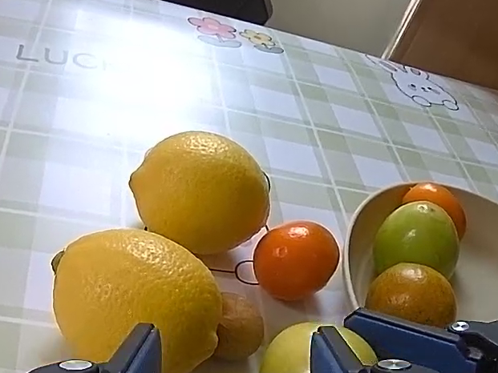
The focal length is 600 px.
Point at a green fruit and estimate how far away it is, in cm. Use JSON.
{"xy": [416, 232], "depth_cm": 29.1}
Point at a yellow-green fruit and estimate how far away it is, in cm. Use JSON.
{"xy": [198, 189], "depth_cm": 25.8}
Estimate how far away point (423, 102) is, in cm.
51.7
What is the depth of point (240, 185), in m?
0.264
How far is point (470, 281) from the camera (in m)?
0.340
